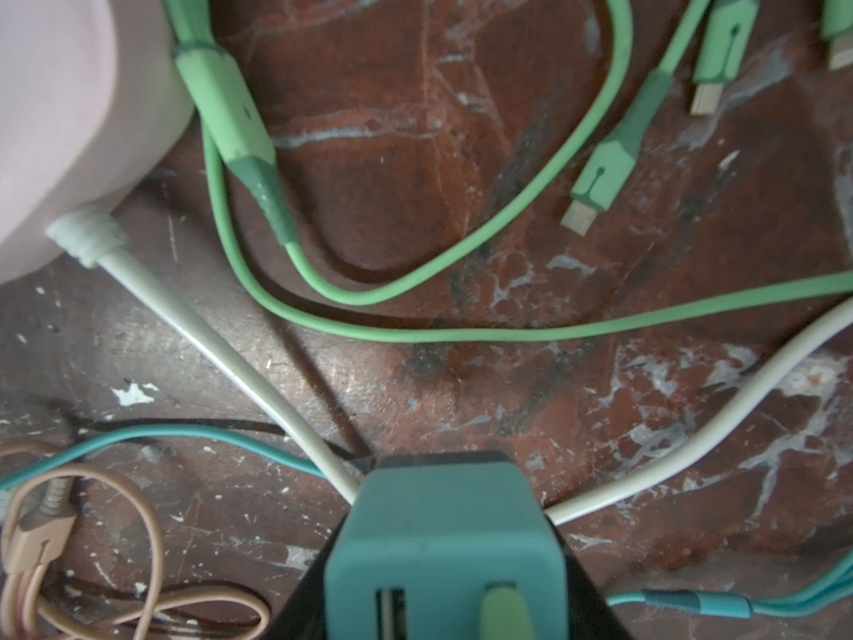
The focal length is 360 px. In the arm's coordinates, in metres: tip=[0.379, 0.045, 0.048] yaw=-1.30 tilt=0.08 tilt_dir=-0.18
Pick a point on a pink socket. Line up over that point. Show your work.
Pink socket: pixel (25, 139)
Where the gripper would land: (433, 425)
Offset right in the picture ≈ -0.075 m
Offset up in the picture ≈ 0.086 m
Picture right, in the arm's axes = (cos(yaw), sin(yaw)) = (cos(-1.30), sin(-1.30)) = (0.267, -0.964)
Picture up, in the arm's axes = (-sin(yaw), cos(yaw)) = (0.964, 0.267)
Move = offset right * picture right + offset up * picture up = -0.075 * (0.267, -0.964) + 0.086 * (0.964, 0.267) = (0.063, 0.095) m
New position = tip + move = (0.379, 0.045) + (0.063, 0.095) = (0.442, 0.140) m
Length of the move = sqrt(0.063^2 + 0.095^2) = 0.114 m
Lined up to begin with (within 0.02 m)? 0.114 >= 0.02, so no
